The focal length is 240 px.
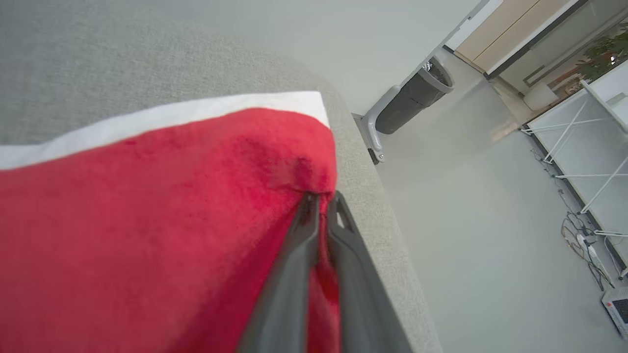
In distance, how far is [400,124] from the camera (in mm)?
1085

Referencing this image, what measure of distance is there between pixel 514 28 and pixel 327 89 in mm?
3771

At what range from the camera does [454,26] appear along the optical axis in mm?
653

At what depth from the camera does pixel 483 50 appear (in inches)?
116.83

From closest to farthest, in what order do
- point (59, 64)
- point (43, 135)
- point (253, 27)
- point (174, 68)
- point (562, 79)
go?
point (43, 135) < point (59, 64) < point (174, 68) < point (253, 27) < point (562, 79)

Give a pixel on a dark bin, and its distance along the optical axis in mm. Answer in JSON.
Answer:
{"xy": [417, 93], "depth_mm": 880}

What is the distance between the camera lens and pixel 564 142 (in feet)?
7.946

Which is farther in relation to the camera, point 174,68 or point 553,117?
point 553,117

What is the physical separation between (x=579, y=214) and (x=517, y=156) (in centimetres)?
91.5

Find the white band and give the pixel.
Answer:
(162,123)

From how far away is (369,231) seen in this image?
9.06 inches

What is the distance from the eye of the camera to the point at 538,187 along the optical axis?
82.16 inches

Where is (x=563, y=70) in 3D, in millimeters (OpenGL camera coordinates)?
(3447, 1445, -3150)

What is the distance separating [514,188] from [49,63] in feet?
7.523

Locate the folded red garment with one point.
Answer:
(147, 220)

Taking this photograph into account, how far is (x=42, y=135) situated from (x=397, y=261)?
27.7 centimetres

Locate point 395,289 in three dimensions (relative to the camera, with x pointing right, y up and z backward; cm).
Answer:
(7.2, -10.1, -21.3)

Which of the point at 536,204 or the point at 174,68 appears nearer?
the point at 174,68

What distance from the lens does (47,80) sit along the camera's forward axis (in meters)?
0.139

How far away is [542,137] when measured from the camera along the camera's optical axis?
8.622ft
